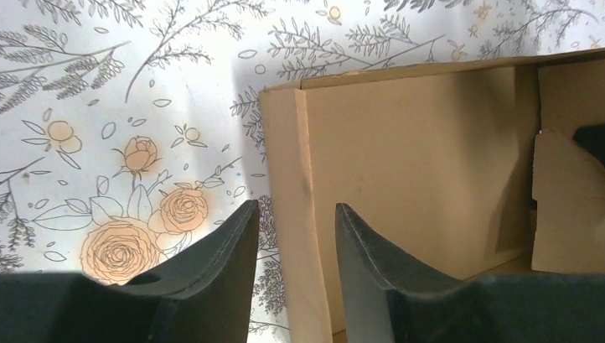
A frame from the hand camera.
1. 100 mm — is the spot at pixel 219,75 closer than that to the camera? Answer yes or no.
no
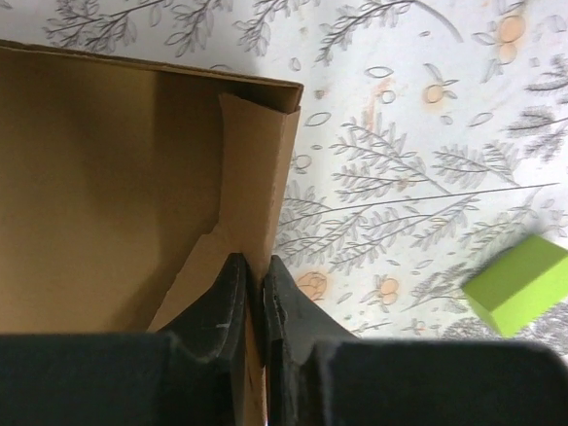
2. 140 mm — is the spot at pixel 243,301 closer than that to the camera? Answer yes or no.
yes
